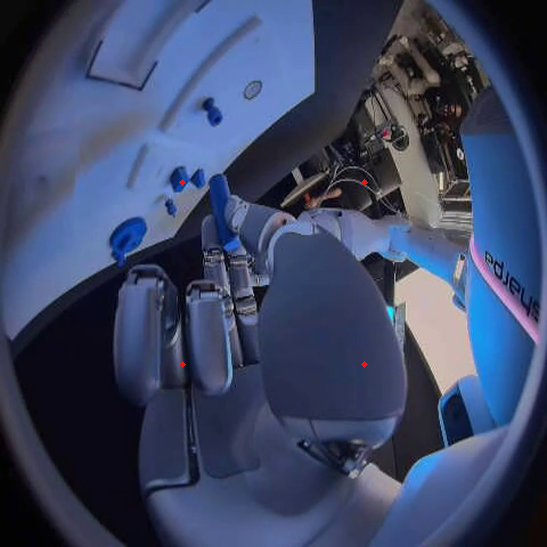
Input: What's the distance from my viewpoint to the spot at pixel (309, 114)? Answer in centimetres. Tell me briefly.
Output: 24 centimeters from the camera.
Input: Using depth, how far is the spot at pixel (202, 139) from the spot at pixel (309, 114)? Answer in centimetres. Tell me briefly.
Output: Roughly 22 centimeters.
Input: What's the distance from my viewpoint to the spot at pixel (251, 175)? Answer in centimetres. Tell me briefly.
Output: Around 37 centimeters.
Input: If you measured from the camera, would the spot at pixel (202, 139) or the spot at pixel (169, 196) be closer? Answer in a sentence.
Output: The spot at pixel (202, 139) is in front.
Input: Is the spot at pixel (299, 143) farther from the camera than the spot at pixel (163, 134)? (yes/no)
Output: yes
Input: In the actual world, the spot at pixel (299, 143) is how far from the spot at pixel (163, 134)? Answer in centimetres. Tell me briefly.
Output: Best guess: 35 centimeters.
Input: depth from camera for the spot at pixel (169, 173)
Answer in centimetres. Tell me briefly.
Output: 15 centimeters.
